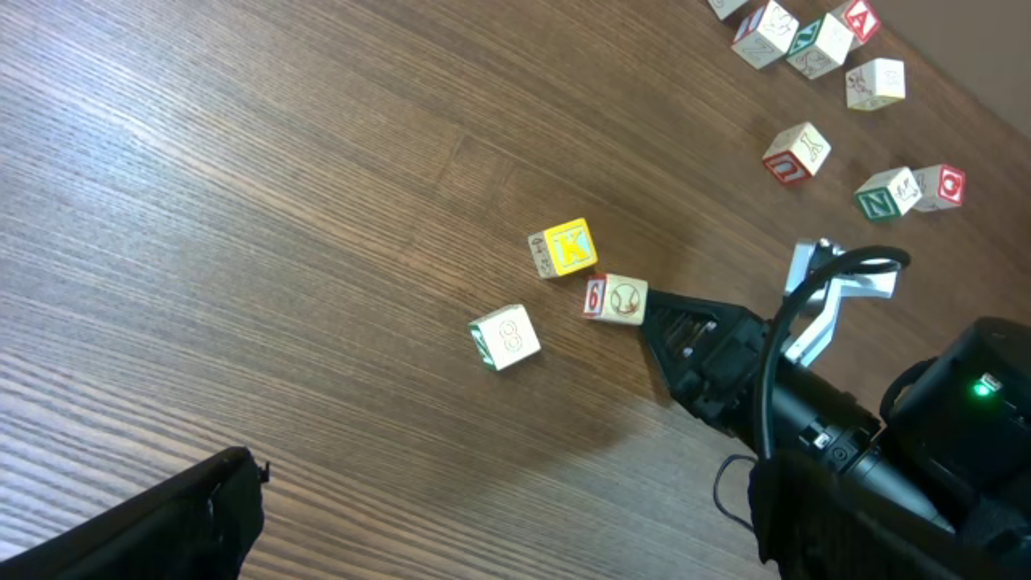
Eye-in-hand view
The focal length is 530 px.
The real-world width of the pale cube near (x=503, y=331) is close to 1.3 in.
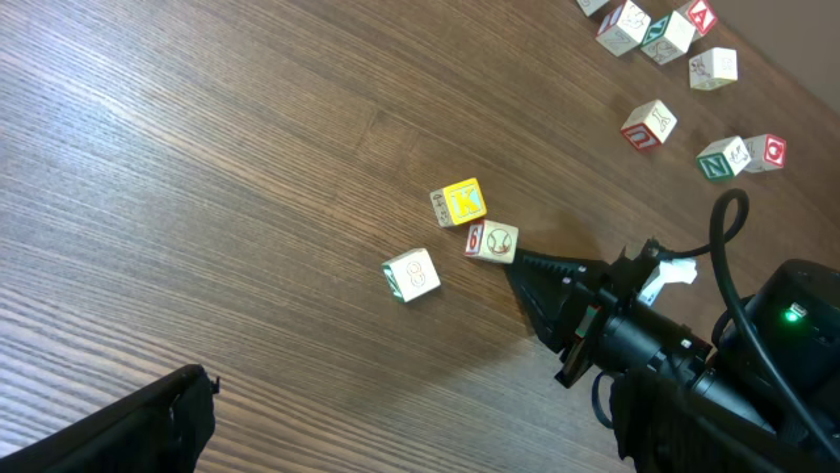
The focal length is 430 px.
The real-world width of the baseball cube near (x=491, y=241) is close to 1.4 in.
